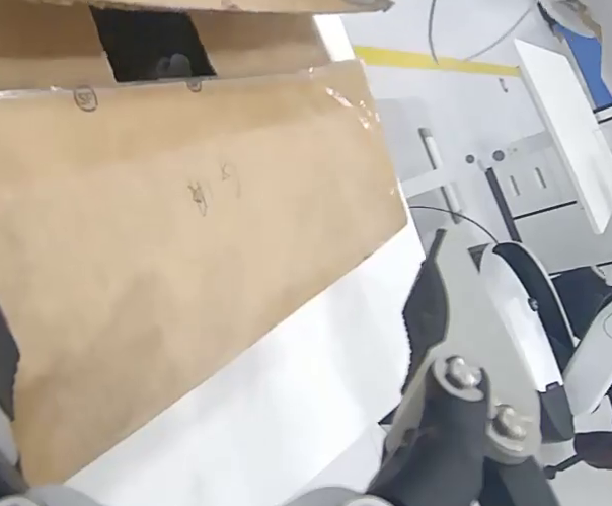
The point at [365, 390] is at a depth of 54.6 cm.
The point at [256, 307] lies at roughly 21.7 cm from the camera.
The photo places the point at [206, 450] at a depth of 37.5 cm.
